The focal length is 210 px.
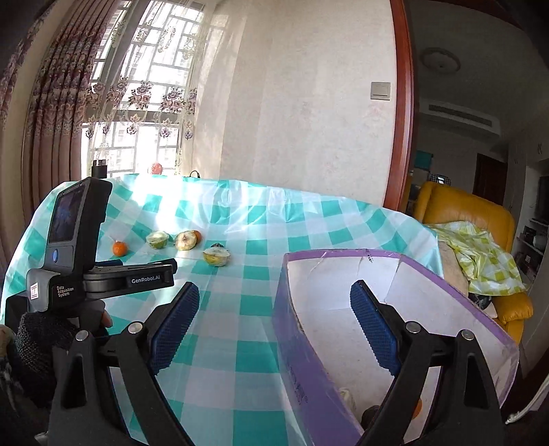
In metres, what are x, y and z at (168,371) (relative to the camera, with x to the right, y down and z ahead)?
(-0.132, 0.178, 0.192)

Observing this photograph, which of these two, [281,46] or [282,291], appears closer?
[282,291]

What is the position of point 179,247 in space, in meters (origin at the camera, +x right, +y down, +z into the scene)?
(-0.242, 0.051, 0.491)

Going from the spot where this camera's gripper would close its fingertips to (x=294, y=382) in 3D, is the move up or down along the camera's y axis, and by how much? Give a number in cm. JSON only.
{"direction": "down", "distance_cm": 12.1}

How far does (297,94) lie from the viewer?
3.077 feet

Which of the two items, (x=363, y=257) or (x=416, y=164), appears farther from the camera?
(x=416, y=164)

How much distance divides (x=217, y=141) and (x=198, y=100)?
0.41 meters

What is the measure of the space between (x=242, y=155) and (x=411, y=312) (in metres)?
1.10

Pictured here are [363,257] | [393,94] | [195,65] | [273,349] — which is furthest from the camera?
[195,65]

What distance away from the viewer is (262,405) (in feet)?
0.57

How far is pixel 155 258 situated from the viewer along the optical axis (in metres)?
0.44

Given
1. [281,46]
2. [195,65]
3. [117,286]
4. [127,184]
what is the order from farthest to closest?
[195,65] → [281,46] → [127,184] → [117,286]

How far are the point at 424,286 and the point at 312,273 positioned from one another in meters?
0.20

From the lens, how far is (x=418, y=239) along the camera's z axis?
366 millimetres

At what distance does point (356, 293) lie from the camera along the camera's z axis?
10.1 cm

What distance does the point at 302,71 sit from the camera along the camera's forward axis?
886 millimetres

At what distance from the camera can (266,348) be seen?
26.2 centimetres

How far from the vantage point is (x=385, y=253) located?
1.148 ft

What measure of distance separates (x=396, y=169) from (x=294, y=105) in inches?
24.24

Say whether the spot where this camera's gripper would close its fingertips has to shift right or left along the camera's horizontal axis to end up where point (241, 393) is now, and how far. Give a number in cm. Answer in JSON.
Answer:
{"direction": "left", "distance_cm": 4.1}

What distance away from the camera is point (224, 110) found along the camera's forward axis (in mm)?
979

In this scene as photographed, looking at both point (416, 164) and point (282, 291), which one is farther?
point (416, 164)

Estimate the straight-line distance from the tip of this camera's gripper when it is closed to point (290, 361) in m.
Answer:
0.12

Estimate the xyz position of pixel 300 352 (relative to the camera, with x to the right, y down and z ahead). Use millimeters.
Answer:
(22, 108, 159)

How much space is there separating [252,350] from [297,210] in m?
0.44

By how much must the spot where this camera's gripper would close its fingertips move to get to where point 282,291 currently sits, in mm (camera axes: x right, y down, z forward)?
(7, 41, 120)

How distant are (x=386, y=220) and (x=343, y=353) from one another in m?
0.35
